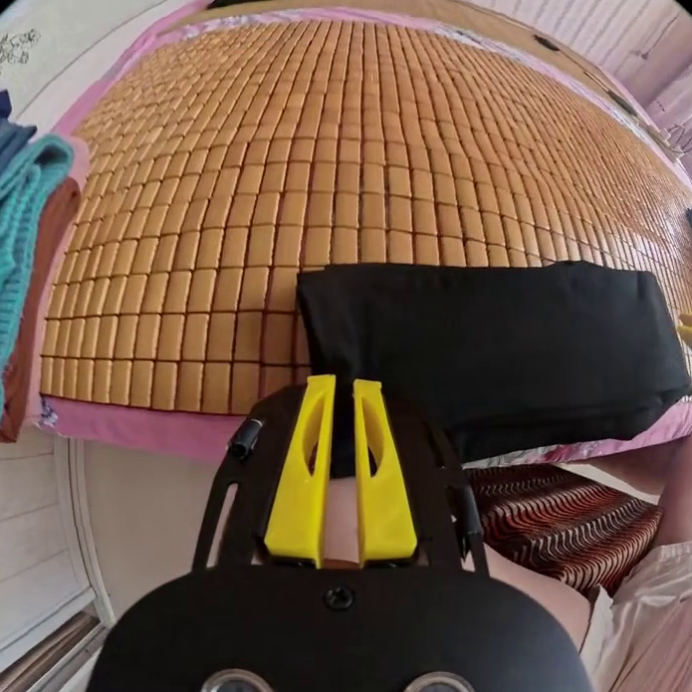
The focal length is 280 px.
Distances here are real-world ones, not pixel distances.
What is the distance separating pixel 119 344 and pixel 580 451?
0.456 metres

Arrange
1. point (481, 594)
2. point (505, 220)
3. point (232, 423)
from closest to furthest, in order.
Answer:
point (481, 594) → point (232, 423) → point (505, 220)

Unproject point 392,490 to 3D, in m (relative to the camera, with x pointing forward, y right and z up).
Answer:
(0.070, 0.013, -0.039)

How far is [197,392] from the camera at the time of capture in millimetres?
187

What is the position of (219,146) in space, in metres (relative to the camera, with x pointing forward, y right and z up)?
(0.239, -0.131, 0.212)

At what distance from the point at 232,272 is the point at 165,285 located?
2.39 inches

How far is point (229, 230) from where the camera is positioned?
0.215 m

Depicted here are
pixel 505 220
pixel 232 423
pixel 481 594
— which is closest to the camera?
pixel 481 594

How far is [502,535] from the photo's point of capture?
281 millimetres

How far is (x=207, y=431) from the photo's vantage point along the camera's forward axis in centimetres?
18.7

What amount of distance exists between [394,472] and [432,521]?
0.061 feet

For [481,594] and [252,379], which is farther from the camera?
[252,379]

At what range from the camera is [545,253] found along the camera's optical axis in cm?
23.4

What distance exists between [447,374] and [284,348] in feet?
0.389

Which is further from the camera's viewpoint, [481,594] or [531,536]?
[531,536]

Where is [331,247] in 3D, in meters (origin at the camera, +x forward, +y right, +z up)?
(0.216, -0.012, 0.078)

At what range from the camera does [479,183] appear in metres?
0.243

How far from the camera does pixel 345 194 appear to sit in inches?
8.94

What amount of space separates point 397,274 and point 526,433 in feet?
0.539

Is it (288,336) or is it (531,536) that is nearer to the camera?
(288,336)

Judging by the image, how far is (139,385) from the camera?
18.5 centimetres

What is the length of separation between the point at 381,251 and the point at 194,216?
0.168m

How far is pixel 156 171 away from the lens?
23.2 centimetres
